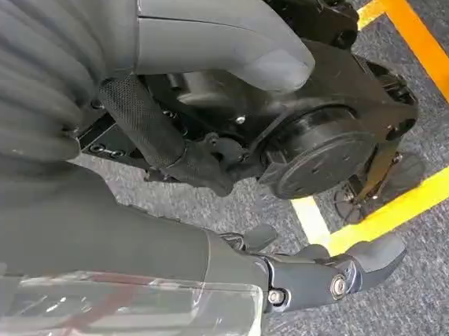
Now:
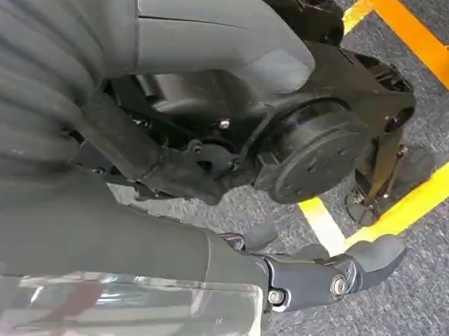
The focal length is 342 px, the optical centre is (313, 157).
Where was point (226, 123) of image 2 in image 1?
[242, 119]
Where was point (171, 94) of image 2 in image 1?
[194, 87]
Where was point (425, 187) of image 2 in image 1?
[413, 193]
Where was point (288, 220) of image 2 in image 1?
[276, 209]
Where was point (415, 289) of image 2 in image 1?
[391, 289]
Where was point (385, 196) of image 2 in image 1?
[374, 197]
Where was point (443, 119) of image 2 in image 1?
[439, 130]
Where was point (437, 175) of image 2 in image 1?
[426, 183]
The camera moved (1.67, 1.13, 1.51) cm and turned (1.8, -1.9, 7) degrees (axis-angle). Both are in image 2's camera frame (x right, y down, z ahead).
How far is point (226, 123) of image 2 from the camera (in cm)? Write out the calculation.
Same point in image 1: (242, 119)
Lens distortion: small
With the camera's turn undone = (242, 119) rotated by (-1.8, 1.9, -7) degrees = (250, 138)
Parallax in x = 250 - 226 = 24 px
Pixels from centre = 250 - 313 = -63 px
Depth = (focal length * move right - pixels from centre * move ahead) / parallax = (342 * 1.67 - (-63) * 1.51) / 24 = (571.14 - (-95.13)) / 24 = 666.27 / 24 = 27.8 cm
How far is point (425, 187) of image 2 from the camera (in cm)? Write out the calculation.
Same point in image 1: (413, 193)
Lens distortion: small
With the camera's turn undone = (413, 193) rotated by (-1.8, 1.9, -7) degrees = (430, 191)
Parallax in x = 430 - 425 = 5 px, too small to triangulate
Estimated depth ~ 79.6 cm
